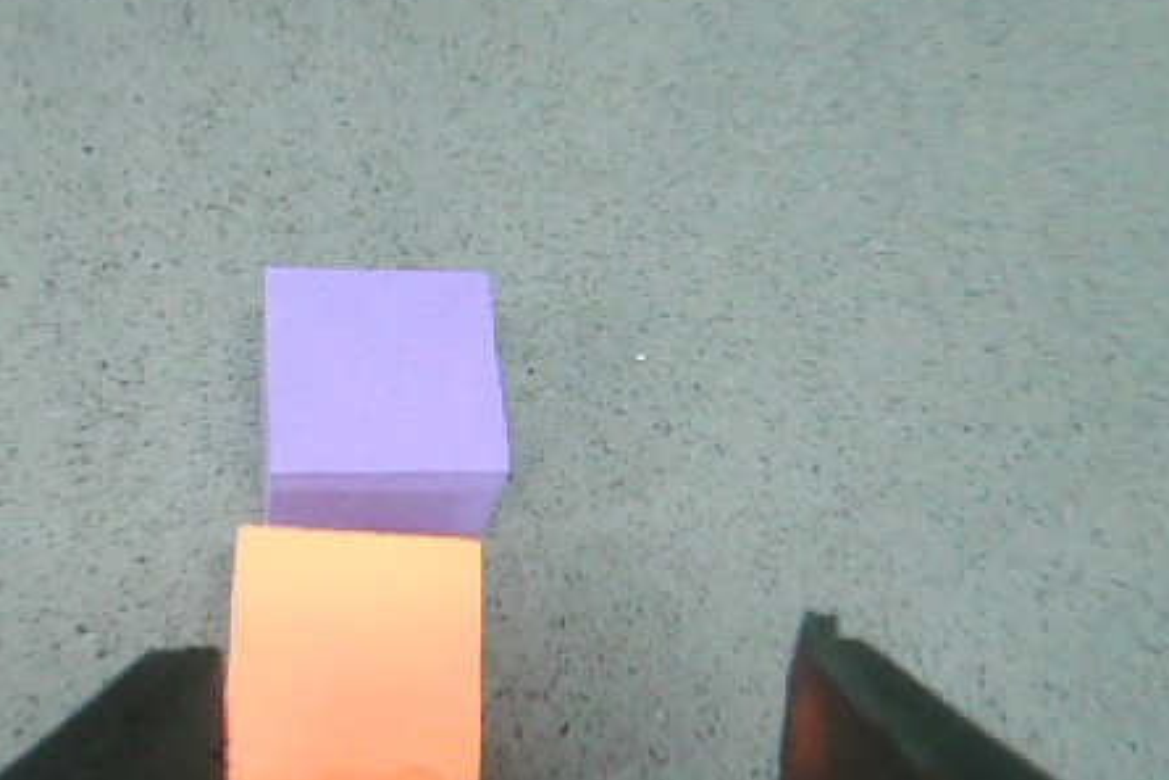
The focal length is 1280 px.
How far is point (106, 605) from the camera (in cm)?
34.9
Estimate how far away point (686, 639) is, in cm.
37.6
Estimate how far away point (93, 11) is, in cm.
44.2
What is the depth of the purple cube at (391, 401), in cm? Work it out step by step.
Real size ≈ 6.0 cm
Edges: (266, 401), (503, 401)
Size in the image = 503 − 266 = 237 px
Depth = focal length × real size / size in the image = 1280 × 6.0 / 237 = 32.4 cm
